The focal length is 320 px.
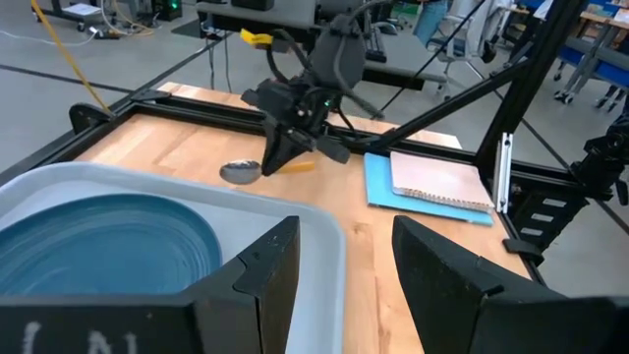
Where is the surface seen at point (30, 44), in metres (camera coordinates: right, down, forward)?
(-2.701, -1.278, 2.976)

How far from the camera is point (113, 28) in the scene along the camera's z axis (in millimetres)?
3500

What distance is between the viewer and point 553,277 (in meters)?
1.62

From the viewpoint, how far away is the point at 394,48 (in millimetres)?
1158

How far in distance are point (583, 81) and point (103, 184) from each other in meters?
5.20

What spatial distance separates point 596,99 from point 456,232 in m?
5.32

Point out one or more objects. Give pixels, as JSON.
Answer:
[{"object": "spoon", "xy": [257, 170]}]

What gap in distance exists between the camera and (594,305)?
3.6 centimetres

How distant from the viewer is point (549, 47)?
512 mm

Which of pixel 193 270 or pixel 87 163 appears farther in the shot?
pixel 87 163

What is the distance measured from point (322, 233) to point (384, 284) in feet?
0.35

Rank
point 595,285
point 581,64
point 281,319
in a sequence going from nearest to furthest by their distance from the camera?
point 281,319 < point 595,285 < point 581,64

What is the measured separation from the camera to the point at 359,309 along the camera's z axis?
0.37 metres

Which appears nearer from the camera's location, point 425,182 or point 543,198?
point 425,182

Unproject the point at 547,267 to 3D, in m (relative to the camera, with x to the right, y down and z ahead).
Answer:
(1.229, 0.467, 1.679)

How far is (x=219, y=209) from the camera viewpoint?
468mm

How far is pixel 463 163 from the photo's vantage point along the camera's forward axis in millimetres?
663

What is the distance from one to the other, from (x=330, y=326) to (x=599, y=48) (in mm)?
4991
